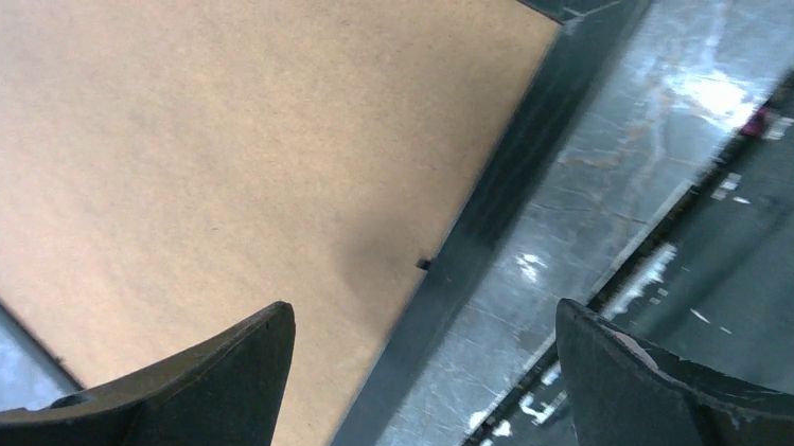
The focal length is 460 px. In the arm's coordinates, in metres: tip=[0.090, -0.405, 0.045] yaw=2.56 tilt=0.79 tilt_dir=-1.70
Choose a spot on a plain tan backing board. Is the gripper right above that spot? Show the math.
Plain tan backing board: pixel (232, 147)
Spot straight below the gripper: (458, 288)
Offset right in the picture ≈ -0.101 m
Offset up in the picture ≈ 0.056 m
Picture right, in the arm's axes = (cos(yaw), sin(yaw)) = (cos(2.56), sin(2.56)) = (-0.836, 0.549)
Picture up, in the arm's axes = (-sin(yaw), cos(yaw)) = (-0.549, -0.836)
Move = offset right · picture right + offset up · picture up = -0.101 · (-0.836, 0.549) + 0.056 · (-0.549, -0.836) = (0.054, -0.102) m
New position = tip + move = (0.090, -0.405) + (0.054, -0.102) = (0.144, -0.507) m
Length of the move = √(0.054² + (-0.102)²) = 0.115 m
Lined up (within 0.02 m)? 0.115 ≥ 0.02, so no
